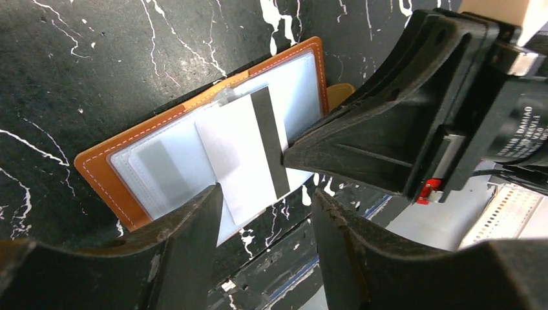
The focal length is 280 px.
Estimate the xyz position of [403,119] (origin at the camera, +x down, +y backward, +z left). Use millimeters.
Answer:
(-22, -157, -76)

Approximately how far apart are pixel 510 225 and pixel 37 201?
2.972ft

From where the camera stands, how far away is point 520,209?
0.704m

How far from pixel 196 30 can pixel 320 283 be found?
299 millimetres

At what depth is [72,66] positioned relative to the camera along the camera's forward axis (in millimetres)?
117

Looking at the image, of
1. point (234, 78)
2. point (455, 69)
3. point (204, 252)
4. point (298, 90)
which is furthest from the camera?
point (298, 90)

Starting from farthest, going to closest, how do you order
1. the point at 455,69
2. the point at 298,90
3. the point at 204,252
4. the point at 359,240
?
the point at 298,90
the point at 455,69
the point at 204,252
the point at 359,240

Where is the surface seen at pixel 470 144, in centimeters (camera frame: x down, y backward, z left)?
(-0.7, -14.1, -10.3)

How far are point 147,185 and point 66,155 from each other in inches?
1.52

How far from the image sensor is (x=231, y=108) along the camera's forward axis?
160 mm

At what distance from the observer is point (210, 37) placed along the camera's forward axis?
0.147m

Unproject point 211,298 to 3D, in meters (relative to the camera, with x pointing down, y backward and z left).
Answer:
(0.116, -0.230, 0.047)

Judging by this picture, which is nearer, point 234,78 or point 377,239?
point 377,239

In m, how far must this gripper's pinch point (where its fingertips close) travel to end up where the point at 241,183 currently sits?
0.038

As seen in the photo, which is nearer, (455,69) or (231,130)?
(455,69)

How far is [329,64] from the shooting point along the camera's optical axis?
8.06 inches

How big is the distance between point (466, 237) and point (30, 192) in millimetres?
823

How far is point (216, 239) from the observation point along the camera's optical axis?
12.3cm

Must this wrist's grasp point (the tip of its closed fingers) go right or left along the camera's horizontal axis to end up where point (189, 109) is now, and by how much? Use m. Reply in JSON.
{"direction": "left", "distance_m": 0.040}

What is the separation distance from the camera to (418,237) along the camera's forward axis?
0.489 m

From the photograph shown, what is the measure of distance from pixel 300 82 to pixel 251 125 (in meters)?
0.044

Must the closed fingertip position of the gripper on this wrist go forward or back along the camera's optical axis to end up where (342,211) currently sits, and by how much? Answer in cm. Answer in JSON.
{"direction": "back", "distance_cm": 4.4}

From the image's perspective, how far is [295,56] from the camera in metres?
0.175

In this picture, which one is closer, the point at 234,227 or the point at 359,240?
the point at 359,240

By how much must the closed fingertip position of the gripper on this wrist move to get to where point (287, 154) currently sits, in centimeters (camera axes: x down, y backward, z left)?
(-2.0, -3.7, -1.5)

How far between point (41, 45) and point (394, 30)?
0.243 meters

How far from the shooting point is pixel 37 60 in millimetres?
110
